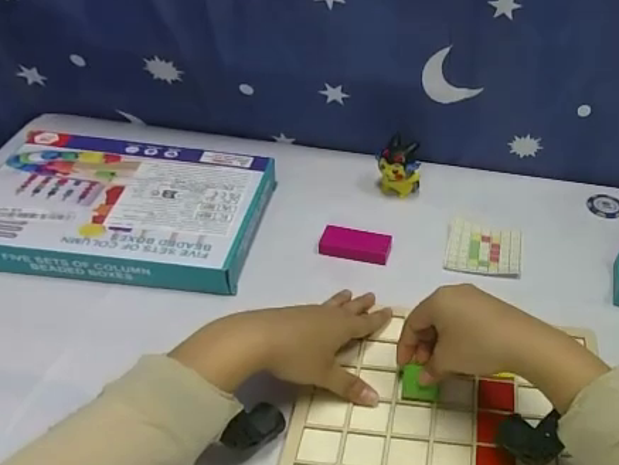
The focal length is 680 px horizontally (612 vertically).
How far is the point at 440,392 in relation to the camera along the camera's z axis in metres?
0.478

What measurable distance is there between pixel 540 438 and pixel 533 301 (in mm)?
183

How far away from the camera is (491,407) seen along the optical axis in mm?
466

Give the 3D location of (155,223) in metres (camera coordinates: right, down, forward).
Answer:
(-0.122, -0.007, 0.587)

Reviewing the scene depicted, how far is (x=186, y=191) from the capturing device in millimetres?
619

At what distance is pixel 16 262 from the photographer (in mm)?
578

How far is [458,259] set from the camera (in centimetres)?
59.8

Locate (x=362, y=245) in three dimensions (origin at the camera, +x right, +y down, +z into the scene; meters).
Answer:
(0.047, 0.013, 0.599)

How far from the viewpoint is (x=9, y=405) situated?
18.73 inches

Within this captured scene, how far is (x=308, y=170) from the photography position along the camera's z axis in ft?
2.318

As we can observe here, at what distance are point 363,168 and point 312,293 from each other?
20.2 cm

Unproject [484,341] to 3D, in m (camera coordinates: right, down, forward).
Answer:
(0.106, 0.074, 0.398)

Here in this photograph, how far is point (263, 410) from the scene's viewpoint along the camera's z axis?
45.2 centimetres

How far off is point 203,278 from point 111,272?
2.83 inches

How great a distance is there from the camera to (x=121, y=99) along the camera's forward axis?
73.0 cm

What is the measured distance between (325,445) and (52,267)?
10.77 inches
